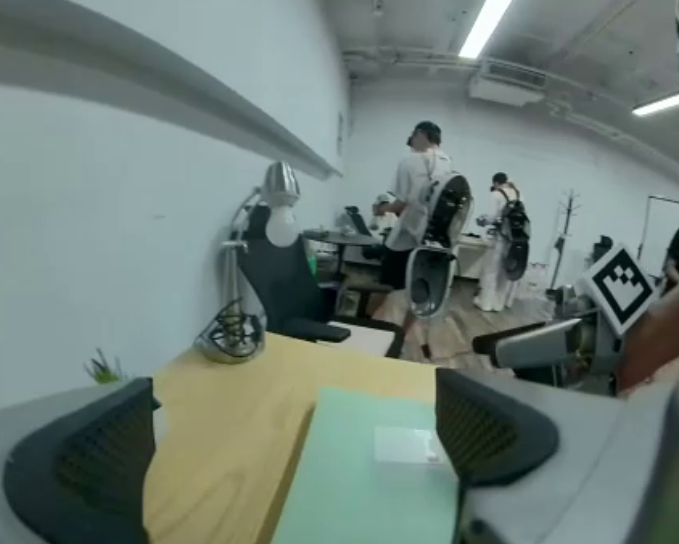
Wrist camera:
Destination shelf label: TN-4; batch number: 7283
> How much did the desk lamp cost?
Can't tell from the photo.
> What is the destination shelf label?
TN-4
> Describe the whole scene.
This is a white-walled room with bright ceiling lights, where people wearing backpack-like gear stand near desks. In the foreground, gripper jaws hang over a light wooden table with a pale green flat item and a metal desk lamp. A dark office chair stands just behind the table.
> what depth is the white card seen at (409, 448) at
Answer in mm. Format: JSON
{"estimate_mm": 280}
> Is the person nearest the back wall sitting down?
No, that person is standing.
